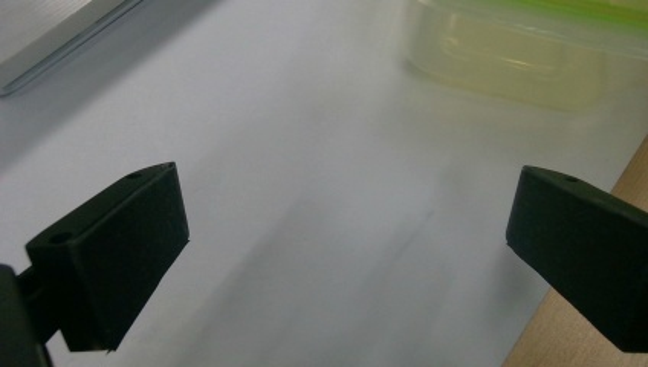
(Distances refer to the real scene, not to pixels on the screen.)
Input: how far away is the point at (381, 276) from the point at (578, 165)
Output: about 8.8 centimeters
Input: Who's closer to the camera, the point at (228, 72) or the point at (424, 142)?
Output: the point at (424, 142)
Input: So how far away from us is the point at (399, 251) in this picture?
Output: about 12.1 centimeters
